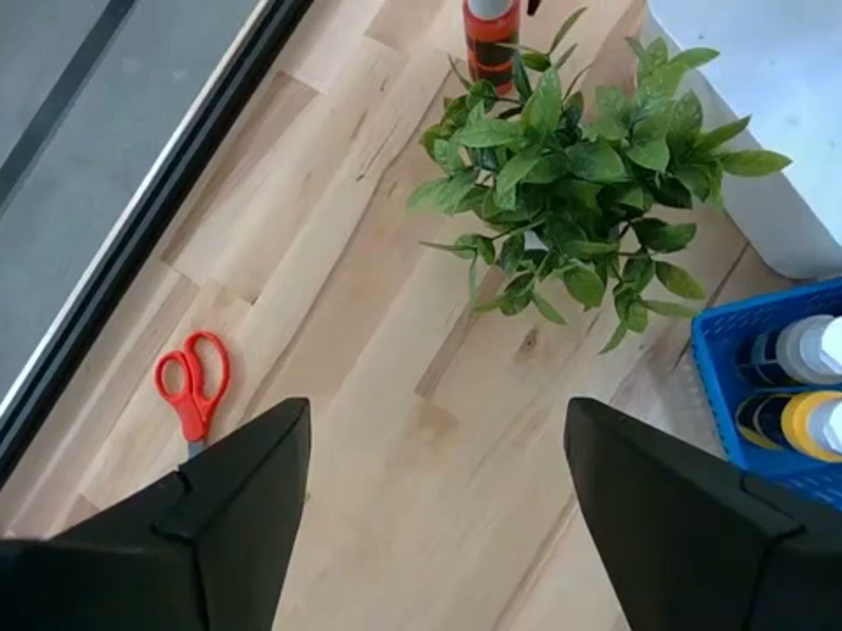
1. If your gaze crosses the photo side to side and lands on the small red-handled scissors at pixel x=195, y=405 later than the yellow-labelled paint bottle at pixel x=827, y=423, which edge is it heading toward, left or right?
Left
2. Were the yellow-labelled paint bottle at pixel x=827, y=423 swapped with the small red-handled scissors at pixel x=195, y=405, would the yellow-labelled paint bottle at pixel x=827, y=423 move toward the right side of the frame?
No
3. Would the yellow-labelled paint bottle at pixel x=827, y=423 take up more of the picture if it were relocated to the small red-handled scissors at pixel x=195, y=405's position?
No
